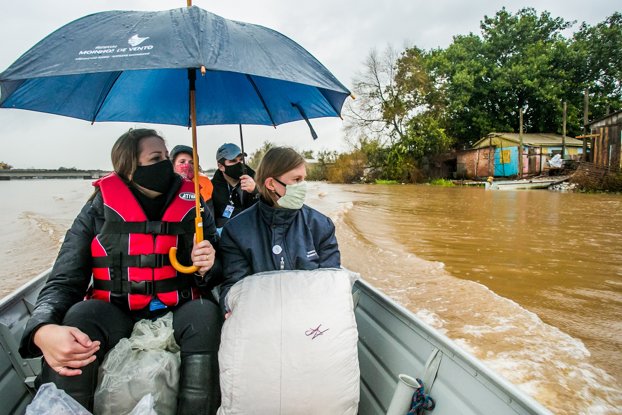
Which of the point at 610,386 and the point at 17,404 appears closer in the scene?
the point at 17,404

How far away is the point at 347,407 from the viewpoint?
1325 millimetres

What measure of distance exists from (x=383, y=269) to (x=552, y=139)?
90.4 feet

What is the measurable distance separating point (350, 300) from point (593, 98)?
38454 millimetres

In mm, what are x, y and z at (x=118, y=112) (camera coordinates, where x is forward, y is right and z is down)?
(2180, -1168, -576)

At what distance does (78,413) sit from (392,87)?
103ft

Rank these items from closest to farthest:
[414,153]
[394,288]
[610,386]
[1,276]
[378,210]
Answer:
[610,386]
[394,288]
[1,276]
[378,210]
[414,153]

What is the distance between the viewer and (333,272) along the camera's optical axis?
1545 mm

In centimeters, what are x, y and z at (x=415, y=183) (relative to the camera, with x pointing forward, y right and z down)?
(2897, 856, -196)

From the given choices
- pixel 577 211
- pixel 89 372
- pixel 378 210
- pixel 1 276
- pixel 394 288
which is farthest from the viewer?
pixel 378 210

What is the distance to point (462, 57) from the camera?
3199 cm

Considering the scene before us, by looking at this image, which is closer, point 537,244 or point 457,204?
point 537,244

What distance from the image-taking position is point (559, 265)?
498 cm

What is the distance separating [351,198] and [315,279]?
15857 millimetres

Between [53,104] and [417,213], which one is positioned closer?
[53,104]

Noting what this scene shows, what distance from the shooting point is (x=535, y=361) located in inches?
112

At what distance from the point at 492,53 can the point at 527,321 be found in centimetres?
3769

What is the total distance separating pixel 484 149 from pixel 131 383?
89.9 feet

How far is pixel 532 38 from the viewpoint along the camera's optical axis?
3378 cm

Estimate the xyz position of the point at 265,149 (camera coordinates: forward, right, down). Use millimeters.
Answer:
(2386, -303, -388)

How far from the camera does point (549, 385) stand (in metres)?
2.57

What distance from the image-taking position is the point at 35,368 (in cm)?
169

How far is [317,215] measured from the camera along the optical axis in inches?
74.6
